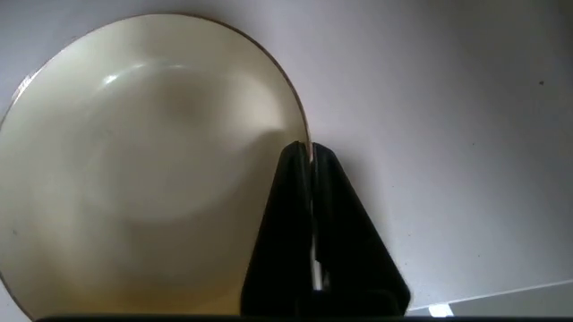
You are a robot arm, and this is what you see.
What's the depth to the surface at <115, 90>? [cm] about 16.8 cm
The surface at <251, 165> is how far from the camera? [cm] about 16.0 cm
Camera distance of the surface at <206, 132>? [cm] about 16.5 cm
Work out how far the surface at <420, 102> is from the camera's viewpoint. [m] about 0.151 m
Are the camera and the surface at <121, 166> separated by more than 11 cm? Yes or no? yes
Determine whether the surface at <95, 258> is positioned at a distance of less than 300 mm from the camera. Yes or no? yes
